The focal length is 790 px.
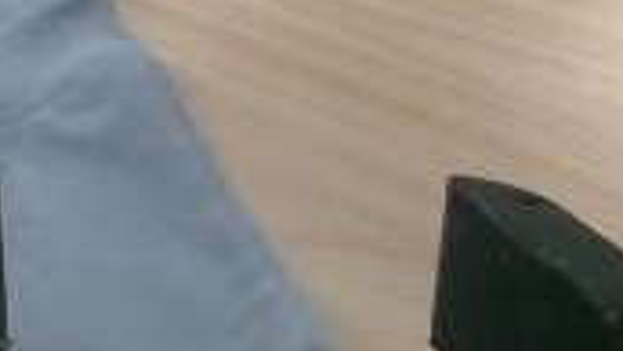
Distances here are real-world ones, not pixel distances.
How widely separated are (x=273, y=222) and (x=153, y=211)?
2.9cm

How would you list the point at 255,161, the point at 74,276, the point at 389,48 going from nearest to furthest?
1. the point at 74,276
2. the point at 255,161
3. the point at 389,48

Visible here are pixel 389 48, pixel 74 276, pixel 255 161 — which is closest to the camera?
pixel 74 276

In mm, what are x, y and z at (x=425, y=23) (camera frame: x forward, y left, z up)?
(188, -25, 35)

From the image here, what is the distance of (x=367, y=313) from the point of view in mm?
145

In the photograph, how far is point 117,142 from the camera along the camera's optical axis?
0.14m

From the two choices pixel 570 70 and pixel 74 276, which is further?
pixel 570 70

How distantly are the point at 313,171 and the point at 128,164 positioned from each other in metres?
0.04

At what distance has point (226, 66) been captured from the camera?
0.17 metres

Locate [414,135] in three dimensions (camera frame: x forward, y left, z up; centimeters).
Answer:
(16.9, -2.0, 0.8)

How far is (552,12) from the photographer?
19.4 centimetres

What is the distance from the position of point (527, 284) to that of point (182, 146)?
0.07 metres

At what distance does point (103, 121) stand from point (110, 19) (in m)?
0.04

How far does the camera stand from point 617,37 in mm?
192

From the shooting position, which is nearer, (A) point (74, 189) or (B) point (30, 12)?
(A) point (74, 189)

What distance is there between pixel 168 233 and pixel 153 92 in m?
0.04

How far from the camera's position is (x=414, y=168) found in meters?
0.16

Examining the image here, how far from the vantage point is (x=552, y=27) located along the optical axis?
0.19m

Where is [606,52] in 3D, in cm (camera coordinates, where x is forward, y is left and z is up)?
(18.9, -6.3, 2.7)

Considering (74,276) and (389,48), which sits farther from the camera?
(389,48)

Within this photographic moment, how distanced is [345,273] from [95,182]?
0.05m

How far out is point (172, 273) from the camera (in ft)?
0.39

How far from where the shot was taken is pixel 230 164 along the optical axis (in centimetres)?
15.9
